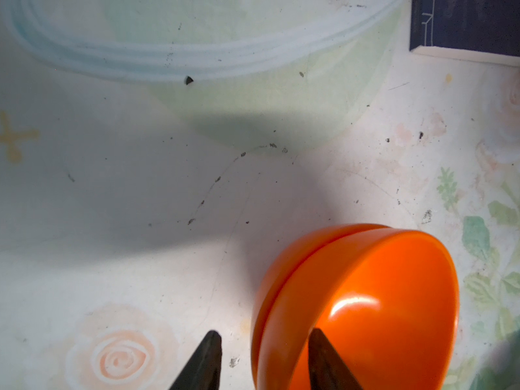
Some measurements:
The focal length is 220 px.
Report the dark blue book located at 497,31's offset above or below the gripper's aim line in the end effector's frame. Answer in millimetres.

It's 126 millimetres up.

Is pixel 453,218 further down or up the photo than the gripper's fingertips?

In the photo, pixel 453,218 appears further up.

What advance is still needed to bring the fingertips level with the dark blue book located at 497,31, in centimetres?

Estimated 14.8 centimetres.

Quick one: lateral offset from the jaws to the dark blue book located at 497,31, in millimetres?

181 millimetres to the right or so.

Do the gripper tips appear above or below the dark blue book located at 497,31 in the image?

In the image, the gripper tips are below the dark blue book located at 497,31.

